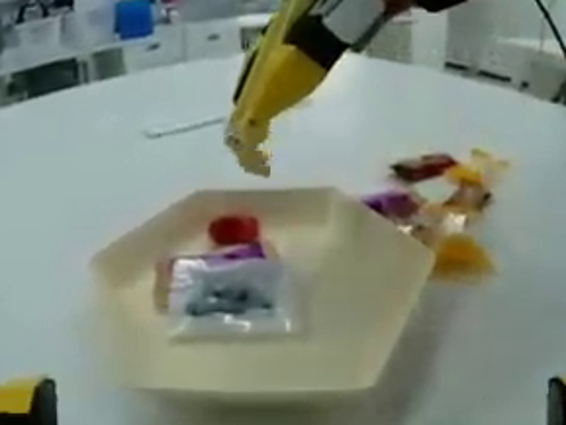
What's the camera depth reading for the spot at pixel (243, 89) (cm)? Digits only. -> 25.8
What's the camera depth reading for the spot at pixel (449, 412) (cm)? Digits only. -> 18.5
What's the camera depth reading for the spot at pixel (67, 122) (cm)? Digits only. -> 69.3
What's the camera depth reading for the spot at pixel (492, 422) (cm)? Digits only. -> 17.6
